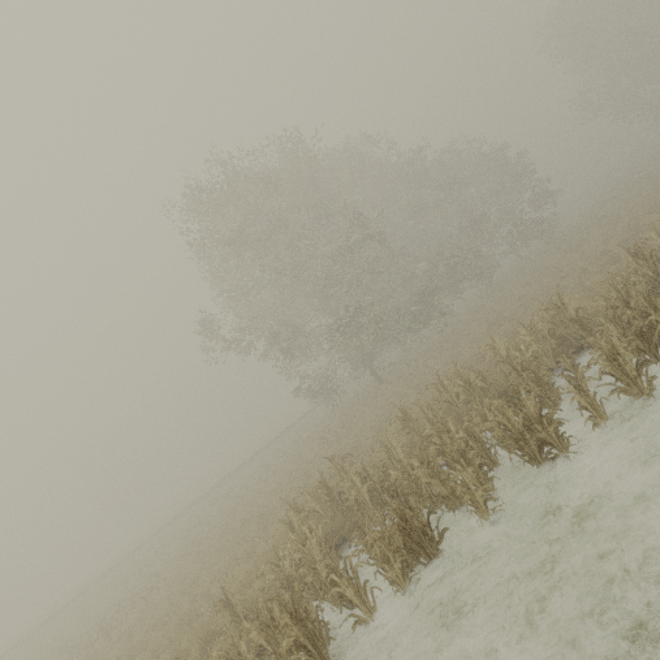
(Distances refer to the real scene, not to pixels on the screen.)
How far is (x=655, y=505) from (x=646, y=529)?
1.55 ft

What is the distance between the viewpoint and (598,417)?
8.24 m

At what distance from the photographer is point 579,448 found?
864cm

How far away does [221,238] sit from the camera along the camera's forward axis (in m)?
25.8

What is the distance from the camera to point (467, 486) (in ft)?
26.3

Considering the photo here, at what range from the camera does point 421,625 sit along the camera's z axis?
7.41m

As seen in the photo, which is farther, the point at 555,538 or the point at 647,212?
the point at 647,212

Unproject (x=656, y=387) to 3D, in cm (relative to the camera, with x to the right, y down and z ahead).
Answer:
(681, 118, 861)

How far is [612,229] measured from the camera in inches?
794

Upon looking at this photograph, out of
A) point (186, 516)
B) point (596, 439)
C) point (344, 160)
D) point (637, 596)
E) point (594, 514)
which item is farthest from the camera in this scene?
point (186, 516)

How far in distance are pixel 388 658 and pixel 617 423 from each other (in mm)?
6245

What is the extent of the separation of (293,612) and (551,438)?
579 cm

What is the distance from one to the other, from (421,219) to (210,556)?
24894mm

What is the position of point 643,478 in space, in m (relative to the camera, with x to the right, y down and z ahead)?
(5.26, 2.47, 6.95)

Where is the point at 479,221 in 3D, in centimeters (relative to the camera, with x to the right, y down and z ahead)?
(1065, -771, 2930)

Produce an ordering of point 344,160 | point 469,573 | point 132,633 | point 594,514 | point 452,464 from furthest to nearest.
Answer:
point 344,160
point 132,633
point 452,464
point 469,573
point 594,514

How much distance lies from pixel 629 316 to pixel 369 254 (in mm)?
14894

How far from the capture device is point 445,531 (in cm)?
842

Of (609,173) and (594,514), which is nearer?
(594,514)

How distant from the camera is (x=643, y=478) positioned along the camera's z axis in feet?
22.8
